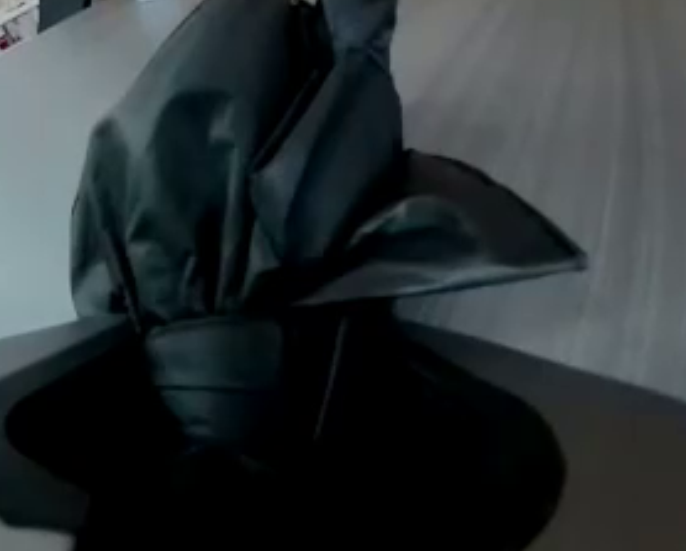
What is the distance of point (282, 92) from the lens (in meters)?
0.082

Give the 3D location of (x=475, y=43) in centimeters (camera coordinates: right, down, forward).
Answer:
(10.3, -15.4, 23.0)

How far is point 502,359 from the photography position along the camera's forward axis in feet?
0.290

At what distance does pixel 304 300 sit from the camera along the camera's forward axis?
0.304 ft

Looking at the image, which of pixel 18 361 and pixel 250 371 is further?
pixel 250 371

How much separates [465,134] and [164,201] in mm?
159

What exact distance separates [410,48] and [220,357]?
24.7 cm

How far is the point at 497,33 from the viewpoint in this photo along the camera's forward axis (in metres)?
0.233

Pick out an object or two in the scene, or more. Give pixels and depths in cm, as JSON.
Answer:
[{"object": "umbrella", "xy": [247, 171], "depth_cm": 8.2}]

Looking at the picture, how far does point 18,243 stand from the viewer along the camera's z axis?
0.170 meters

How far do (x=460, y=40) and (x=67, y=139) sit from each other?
0.316m

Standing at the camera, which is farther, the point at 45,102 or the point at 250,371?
the point at 45,102

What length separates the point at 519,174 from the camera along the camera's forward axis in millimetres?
167

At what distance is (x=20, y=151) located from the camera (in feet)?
0.739

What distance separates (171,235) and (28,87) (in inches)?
18.01

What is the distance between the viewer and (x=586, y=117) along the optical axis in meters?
0.178

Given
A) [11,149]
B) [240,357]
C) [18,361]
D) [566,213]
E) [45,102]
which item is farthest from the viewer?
[45,102]

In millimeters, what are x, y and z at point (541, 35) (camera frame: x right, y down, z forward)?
(154, -155, 224)
